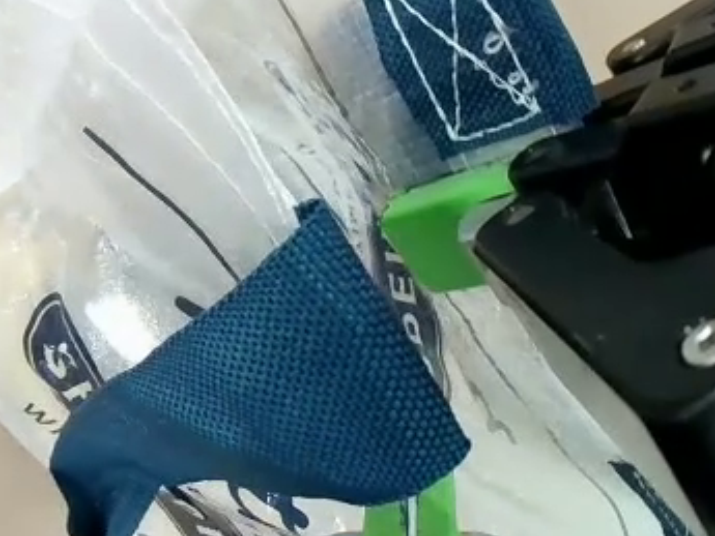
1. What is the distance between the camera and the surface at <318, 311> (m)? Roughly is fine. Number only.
0.11
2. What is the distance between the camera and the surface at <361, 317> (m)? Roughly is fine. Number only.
0.11
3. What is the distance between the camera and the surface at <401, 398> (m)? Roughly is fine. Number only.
0.11
